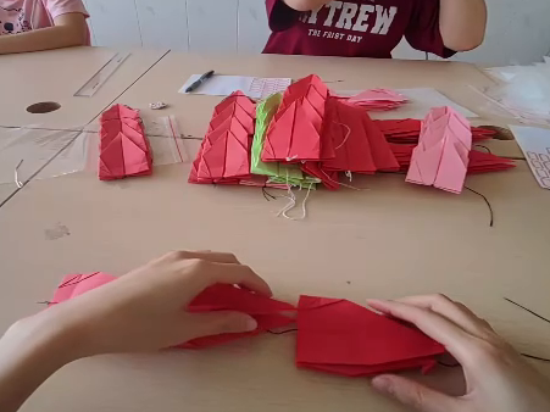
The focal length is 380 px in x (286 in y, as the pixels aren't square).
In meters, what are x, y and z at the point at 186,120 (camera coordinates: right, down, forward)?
(-0.135, -0.171, 0.557)

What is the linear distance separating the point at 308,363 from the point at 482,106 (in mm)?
630

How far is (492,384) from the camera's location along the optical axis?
245 mm

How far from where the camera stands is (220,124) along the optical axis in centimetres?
48.2

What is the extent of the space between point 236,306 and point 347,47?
84.9cm

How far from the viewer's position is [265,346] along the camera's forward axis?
0.971 feet

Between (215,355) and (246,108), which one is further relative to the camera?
(246,108)

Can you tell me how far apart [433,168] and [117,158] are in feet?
1.22

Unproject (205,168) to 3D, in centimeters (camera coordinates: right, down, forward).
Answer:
(-8.0, -5.6, 42.9)

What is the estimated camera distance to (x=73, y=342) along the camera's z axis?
210 mm

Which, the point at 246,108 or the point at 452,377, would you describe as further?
the point at 246,108

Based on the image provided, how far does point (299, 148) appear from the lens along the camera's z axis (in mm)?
397

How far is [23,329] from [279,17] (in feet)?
2.75

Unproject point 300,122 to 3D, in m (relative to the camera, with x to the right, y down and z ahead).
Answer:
(0.029, -0.122, 0.416)

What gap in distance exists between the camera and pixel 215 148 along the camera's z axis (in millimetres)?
450

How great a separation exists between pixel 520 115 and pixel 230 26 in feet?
5.14

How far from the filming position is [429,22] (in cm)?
82.6

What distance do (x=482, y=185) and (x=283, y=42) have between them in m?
0.67

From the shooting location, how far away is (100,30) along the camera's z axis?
176.2cm

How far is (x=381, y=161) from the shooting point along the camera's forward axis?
452 millimetres
